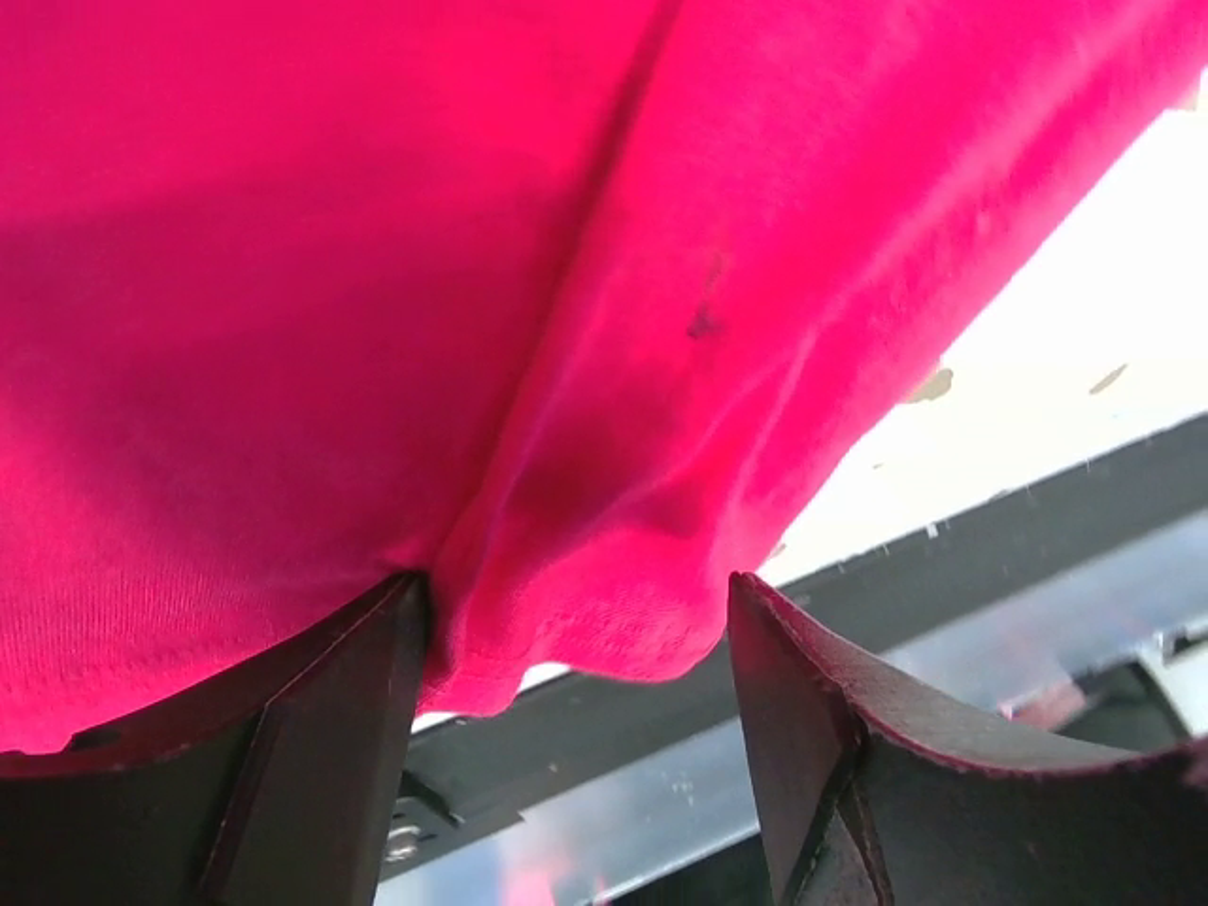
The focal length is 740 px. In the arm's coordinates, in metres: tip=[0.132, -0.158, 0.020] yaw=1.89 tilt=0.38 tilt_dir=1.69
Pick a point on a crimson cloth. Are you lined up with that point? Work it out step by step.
Crimson cloth: pixel (521, 301)
Spot straight below the gripper: (575, 580)
Gap right in the picture ≈ -0.001 m
Gap up in the picture ≈ 0.060 m
Picture right, in the arm's axes = (cos(yaw), sin(yaw)) = (cos(1.89), sin(1.89)) = (-0.314, 0.949)
Picture up, in the arm's axes = (-sin(yaw), cos(yaw)) = (-0.949, -0.314)
Move = gap right × picture right + gap up × picture up = -0.001 × (-0.314, 0.949) + 0.060 × (-0.949, -0.314) = (-0.057, -0.020) m
New position = tip + move = (0.132, -0.158) + (-0.057, -0.020) = (0.075, -0.178) m
Distance to move = √((-0.057)² + (-0.020)²) = 0.060 m
Lined up (within 0.02 m)? 0.060 ≥ 0.02, so no
